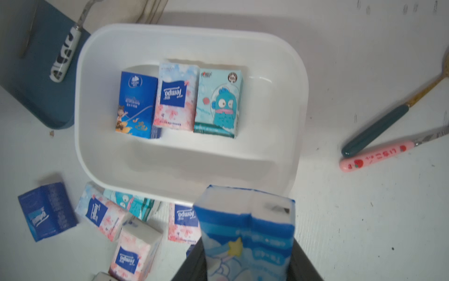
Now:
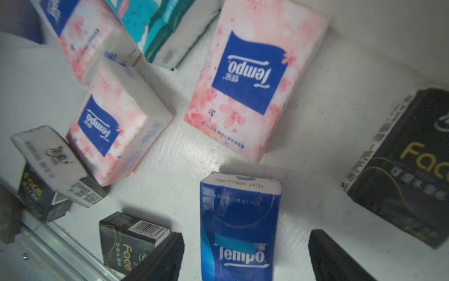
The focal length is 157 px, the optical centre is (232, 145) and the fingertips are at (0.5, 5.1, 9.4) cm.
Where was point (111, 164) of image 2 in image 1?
[138, 276]
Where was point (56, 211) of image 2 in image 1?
out of view
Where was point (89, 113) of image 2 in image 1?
[121, 255]
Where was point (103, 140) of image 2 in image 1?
[131, 266]
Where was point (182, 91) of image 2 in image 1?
[162, 219]
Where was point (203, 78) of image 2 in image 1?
[170, 221]
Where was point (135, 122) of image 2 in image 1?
[145, 250]
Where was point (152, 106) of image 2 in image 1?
[152, 237]
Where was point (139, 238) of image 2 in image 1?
out of view
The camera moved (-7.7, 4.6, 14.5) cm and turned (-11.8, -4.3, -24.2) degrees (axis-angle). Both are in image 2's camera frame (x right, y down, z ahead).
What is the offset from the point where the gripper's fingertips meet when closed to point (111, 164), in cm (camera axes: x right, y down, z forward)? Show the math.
Match in image 1: (138, 276)
Lens distortion: small, but non-square pixels can throw off triangulation
Depth ≈ 11.6 cm
Right of the camera = (x - centre x) · depth / focal length = (111 - 232) · 11.6 / 157 = -8.9 cm
Down from the camera = (y - centre y) · depth / focal length = (164 - 145) · 11.6 / 157 = 1.4 cm
From the fingertips = (right, down, depth) - fingertips = (-8.9, 1.4, 11.6) - (0.5, 5.1, 9.4) = (-9.4, -3.7, 2.2) cm
Is that point where the fingertips would close? no
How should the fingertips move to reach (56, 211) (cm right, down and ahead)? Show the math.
Match in image 1: out of view, so can't triangulate
Depth ≈ 16.3 cm
Right of the camera ≈ -18.4 cm
Down from the camera ≈ 6.4 cm
From the fingertips = (right, down, depth) - fingertips = (-18.4, 6.4, 16.3) - (0.5, 5.1, 9.4) = (-18.9, 1.3, 6.9) cm
Is that point where the fingertips would close? no
